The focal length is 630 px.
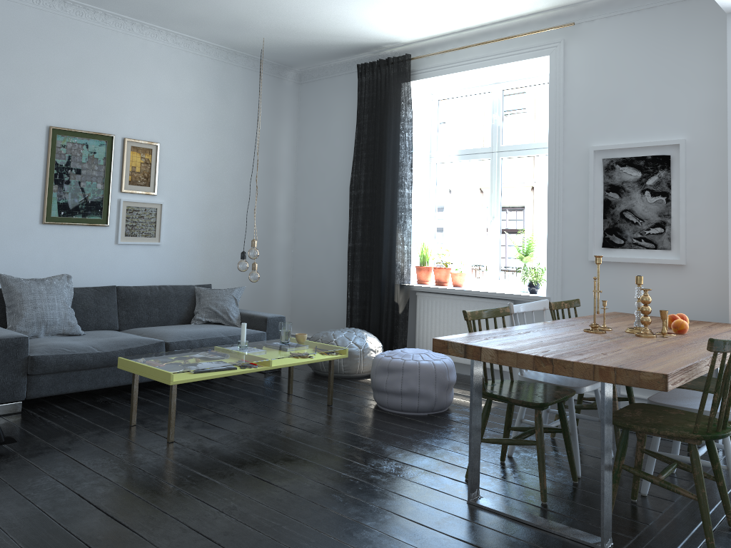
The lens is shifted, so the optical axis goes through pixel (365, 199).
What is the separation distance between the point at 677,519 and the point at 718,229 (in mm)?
2253

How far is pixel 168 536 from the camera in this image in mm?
2388

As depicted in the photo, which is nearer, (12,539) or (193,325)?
(12,539)

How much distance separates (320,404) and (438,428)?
2.99 feet

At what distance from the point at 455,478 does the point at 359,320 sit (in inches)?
125

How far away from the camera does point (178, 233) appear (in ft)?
20.0

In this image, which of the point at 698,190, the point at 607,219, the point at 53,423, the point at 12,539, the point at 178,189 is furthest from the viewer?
the point at 178,189

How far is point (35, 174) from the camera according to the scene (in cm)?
514

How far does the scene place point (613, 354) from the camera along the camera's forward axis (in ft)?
8.57

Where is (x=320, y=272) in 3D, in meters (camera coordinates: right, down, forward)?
(-0.50, 0.80, 6.87)

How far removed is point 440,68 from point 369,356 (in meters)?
2.73

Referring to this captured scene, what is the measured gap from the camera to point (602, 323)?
3.77 metres

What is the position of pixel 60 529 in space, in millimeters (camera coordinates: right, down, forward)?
(-1173, 1271, 2416)

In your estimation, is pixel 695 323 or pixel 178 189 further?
pixel 178 189

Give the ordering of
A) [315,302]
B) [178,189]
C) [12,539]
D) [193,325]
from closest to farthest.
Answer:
[12,539] < [193,325] < [178,189] < [315,302]

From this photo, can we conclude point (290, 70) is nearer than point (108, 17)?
No

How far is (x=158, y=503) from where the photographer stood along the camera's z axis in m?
2.68

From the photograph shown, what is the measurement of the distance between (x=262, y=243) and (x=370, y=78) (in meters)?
2.14

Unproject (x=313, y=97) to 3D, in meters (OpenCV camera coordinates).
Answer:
(-0.59, -1.16, 7.16)

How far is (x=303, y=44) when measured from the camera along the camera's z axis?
6.25 m

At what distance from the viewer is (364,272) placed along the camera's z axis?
6.24 m

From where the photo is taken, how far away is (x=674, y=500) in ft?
9.56

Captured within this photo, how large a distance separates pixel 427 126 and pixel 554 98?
1.68 metres
